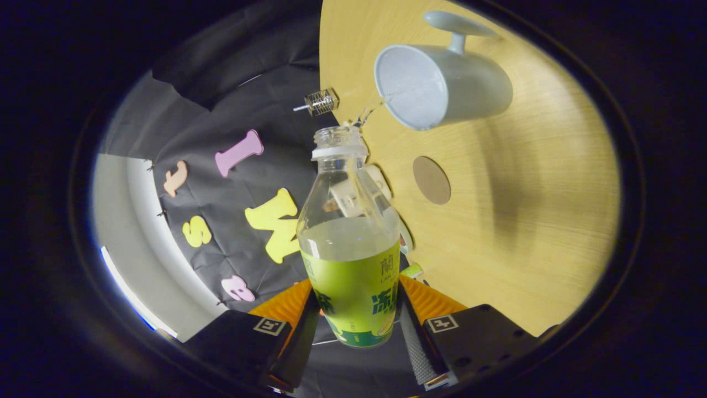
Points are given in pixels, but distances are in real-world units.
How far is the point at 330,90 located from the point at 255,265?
98.3cm

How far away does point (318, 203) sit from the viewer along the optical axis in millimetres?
82

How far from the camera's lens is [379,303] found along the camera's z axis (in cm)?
8.5

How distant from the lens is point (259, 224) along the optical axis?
29.87 inches

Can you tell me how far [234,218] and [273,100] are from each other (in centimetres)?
70.4

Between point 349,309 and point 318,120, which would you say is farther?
point 318,120

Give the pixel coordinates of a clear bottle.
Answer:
(349, 243)

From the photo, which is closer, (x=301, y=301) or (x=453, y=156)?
(x=301, y=301)

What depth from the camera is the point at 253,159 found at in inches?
27.73

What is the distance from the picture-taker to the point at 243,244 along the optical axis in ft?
2.51

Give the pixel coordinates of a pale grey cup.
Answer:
(442, 85)

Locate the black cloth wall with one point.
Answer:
(221,110)

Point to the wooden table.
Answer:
(525, 221)

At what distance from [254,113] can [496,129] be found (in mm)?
949

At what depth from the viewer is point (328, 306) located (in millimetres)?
86

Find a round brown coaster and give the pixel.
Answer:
[431, 179]

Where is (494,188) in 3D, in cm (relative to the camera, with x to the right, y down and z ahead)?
(16.9, -2.0, 17.2)

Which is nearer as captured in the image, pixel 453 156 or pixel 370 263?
pixel 370 263

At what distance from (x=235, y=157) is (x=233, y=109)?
0.33 meters

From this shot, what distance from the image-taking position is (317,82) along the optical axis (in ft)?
2.15

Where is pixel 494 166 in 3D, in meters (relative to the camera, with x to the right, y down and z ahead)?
(0.159, -0.048, 0.157)

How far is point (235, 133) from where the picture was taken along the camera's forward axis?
66.7cm
